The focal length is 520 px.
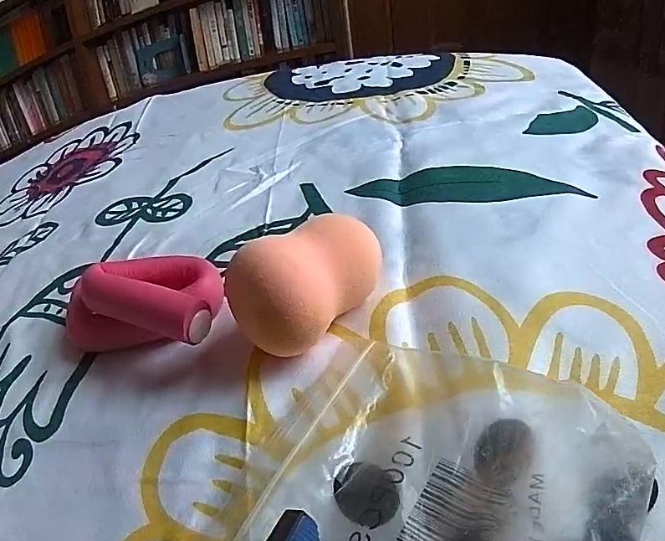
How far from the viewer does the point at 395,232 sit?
0.212 meters

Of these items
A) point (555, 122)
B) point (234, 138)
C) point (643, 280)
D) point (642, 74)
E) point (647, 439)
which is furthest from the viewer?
point (642, 74)

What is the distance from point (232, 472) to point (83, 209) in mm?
242

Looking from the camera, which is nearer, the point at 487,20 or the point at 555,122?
the point at 555,122

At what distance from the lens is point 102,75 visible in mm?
1499

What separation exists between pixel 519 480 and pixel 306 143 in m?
0.242

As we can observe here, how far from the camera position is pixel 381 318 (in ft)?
0.566

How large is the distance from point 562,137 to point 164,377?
23.9 centimetres

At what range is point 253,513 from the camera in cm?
12.5

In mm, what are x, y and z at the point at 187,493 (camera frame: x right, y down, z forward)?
(-44, 61, 135)

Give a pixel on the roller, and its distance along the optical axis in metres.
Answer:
[141, 304], 0.170 metres

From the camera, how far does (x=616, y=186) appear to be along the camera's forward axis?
0.721ft

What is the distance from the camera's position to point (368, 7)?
152.3 centimetres

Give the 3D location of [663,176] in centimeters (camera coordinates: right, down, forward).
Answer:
(16.3, -5.7, 22.2)

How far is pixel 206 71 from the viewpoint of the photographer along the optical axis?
1.490 meters

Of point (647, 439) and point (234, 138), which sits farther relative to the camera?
point (234, 138)

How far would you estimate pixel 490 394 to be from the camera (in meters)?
0.136

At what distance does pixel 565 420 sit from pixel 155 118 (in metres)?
0.420
